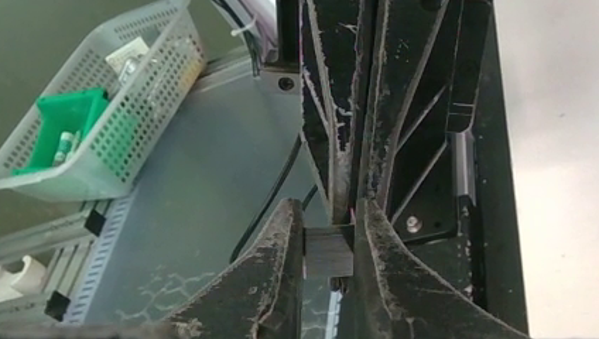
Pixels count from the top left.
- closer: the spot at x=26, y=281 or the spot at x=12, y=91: spot at x=26, y=281
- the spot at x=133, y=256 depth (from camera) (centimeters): 75.0
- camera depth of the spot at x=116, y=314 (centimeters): 69.6
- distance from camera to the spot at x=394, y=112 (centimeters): 15.8
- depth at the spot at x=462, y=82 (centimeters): 19.8
